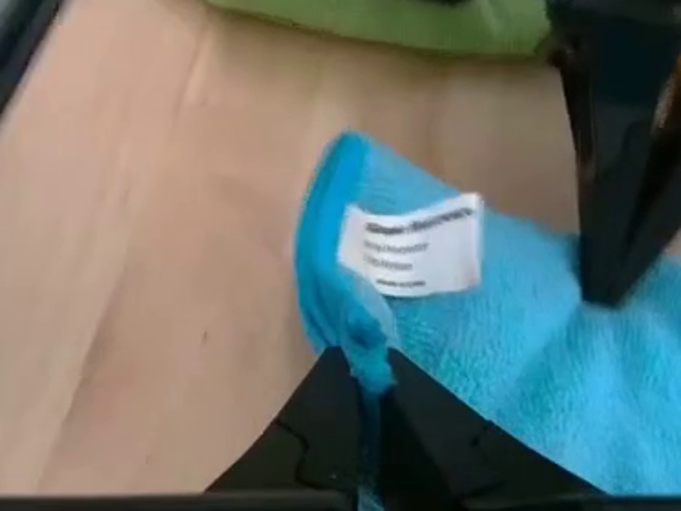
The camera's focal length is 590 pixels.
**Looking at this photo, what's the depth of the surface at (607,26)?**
Roughly 14.8 cm.

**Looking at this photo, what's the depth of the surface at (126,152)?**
Roughly 19.2 cm.

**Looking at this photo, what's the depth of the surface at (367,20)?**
Roughly 21.1 cm.

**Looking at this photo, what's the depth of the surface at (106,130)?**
Roughly 19.5 cm.

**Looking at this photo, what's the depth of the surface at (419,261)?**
Roughly 15.3 cm.

